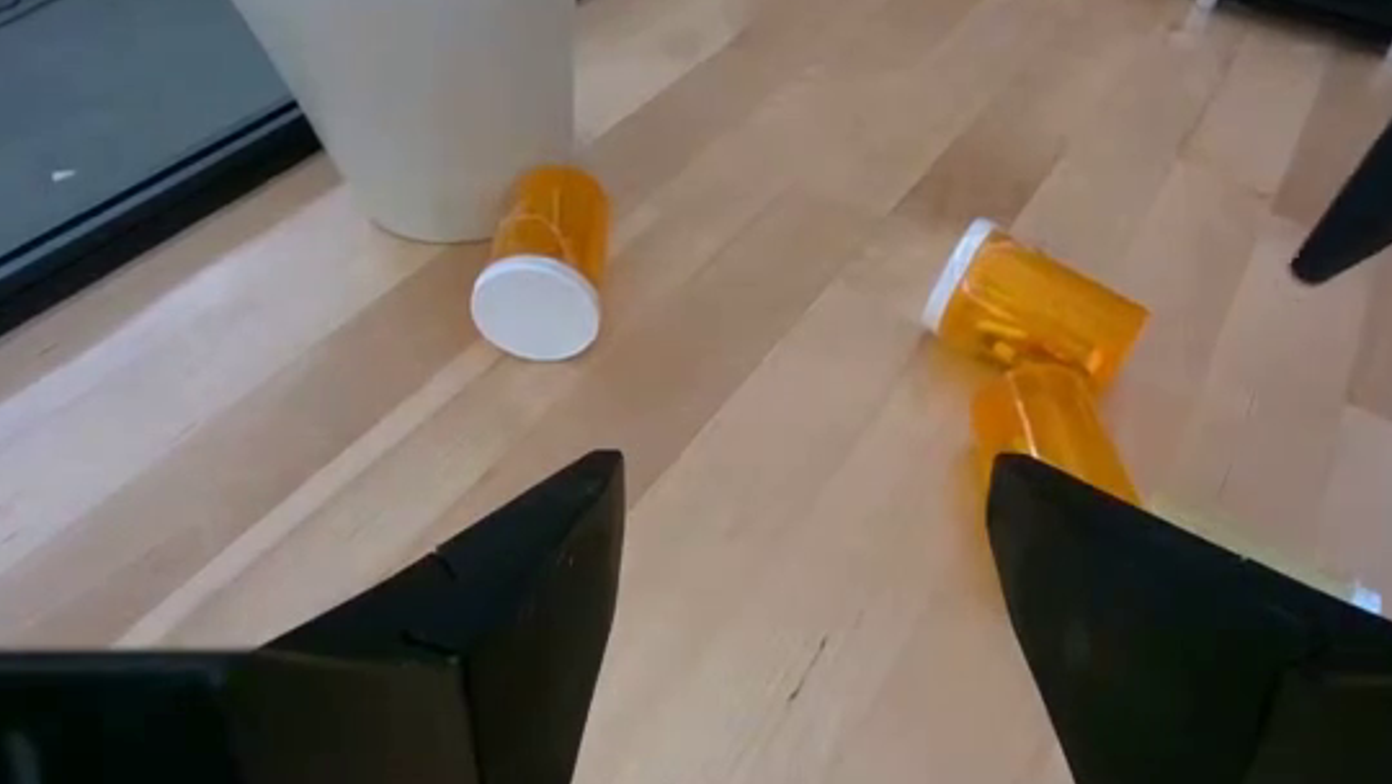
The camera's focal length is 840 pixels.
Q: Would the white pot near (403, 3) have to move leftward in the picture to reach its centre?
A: no
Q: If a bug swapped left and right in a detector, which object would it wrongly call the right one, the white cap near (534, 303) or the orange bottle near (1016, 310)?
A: the white cap
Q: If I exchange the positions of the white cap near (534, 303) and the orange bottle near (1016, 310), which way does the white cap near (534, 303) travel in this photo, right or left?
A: right
